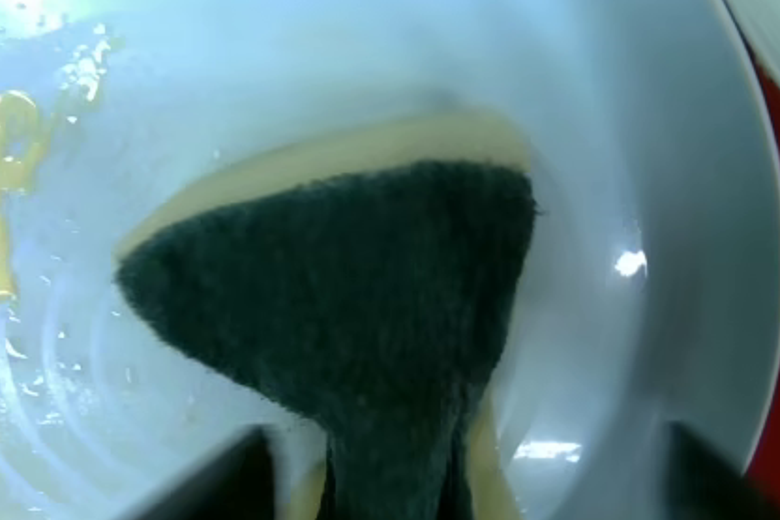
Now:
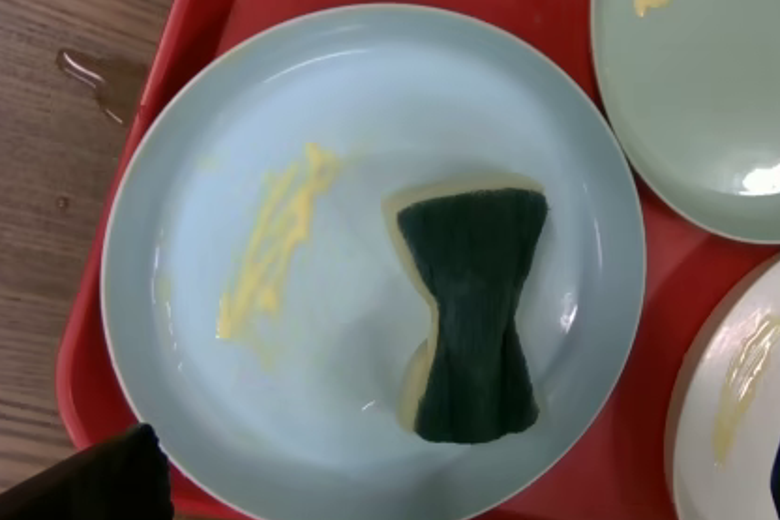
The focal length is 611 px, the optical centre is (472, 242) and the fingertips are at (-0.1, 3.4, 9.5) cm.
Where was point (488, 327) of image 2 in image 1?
[407, 490]
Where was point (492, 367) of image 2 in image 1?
out of view
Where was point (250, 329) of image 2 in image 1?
out of view
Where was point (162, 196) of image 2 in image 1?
out of view
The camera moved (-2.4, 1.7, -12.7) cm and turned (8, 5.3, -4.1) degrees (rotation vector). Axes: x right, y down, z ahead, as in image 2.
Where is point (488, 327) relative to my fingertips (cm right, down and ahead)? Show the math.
In image 1: (407, 490)
Lens distortion: small
Without the rotation = (407, 490) rotated by (-8, -5.3, 4.1) degrees = (320, 593)
Shift in y = 593 - 327 = 266 px
Pixels from centre = 593 - 242 = 351 px
Depth = (focal length × move down - pixels from centre × move ahead) / shift = (611 × 1.7 - 351 × (-12.7)) / 266 = (1038.7 - (-4457.7)) / 266 = 5496.4 / 266 = 20.7 cm
Right of the camera = (x - centre x) × depth / focal length = (488 - 472) × 20.7 / 611 = 0.5 cm
Down from the camera = (y - centre y) × depth / focal length = (327 - 242) × 20.7 / 611 = 2.9 cm
Offset = (right, down, depth) - fingertips = (0.5, 2.9, 20.7) - (-0.1, 3.4, 9.5) = (0.6, -0.5, 11.2) cm
If I closed now, would that point be between the fingertips? no
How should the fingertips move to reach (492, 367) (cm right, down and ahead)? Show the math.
In image 1: out of view, so can't triangulate
Depth ≈ 20.4 cm
Right of the camera = (x - centre x) × depth / focal length = (492 - 472) × 20.4 / 611 = 0.7 cm
Down from the camera = (y - centre y) × depth / focal length = (367 - 242) × 20.4 / 611 = 4.2 cm
Offset = (right, down, depth) - fingertips = (0.7, 4.2, 20.4) - (-0.1, 3.4, 9.5) = (0.8, 0.8, 10.9) cm
If I closed now, would that point be between the fingertips? no
